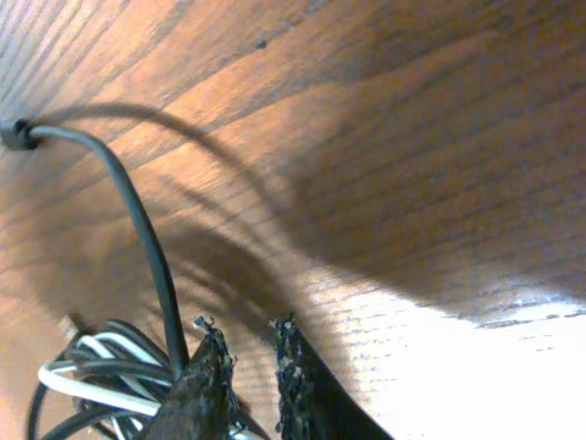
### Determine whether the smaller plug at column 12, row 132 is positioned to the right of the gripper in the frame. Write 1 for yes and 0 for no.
0

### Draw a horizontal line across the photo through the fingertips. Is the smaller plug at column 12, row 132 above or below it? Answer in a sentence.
In the photo, the smaller plug at column 12, row 132 is above the fingertips.

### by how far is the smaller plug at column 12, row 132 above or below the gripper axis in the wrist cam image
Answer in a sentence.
The TCP, moving up or down in the tool frame to center on the smaller plug at column 12, row 132, needs to go 1.1 in up.

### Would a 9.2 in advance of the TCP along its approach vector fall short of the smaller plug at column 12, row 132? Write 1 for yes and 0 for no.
0

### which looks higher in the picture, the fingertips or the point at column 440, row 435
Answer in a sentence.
The fingertips are higher in the picture.

